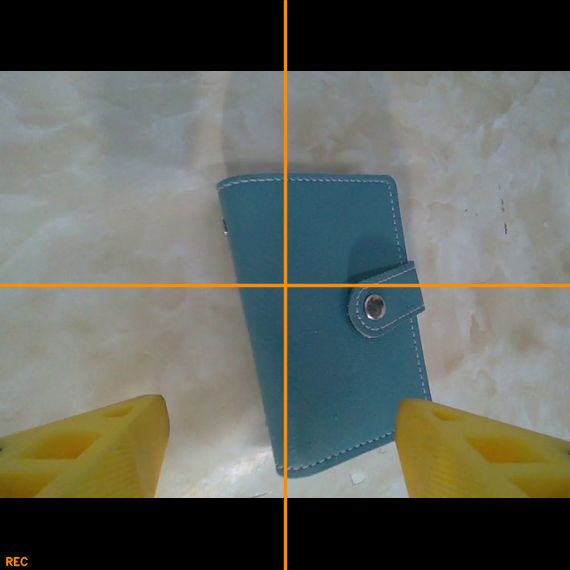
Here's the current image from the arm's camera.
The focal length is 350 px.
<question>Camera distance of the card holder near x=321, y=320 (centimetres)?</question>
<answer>12.6 cm</answer>
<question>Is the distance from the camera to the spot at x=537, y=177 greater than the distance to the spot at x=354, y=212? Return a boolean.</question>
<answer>true</answer>
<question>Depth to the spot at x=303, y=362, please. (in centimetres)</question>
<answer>12.2 cm</answer>
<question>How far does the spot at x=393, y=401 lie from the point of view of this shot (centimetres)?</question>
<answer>13.7 cm</answer>
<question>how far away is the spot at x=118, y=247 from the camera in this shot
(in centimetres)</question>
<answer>12.0 cm</answer>
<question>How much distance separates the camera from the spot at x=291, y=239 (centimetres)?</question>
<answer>12.5 cm</answer>
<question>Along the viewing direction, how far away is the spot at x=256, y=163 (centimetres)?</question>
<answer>14.3 cm</answer>
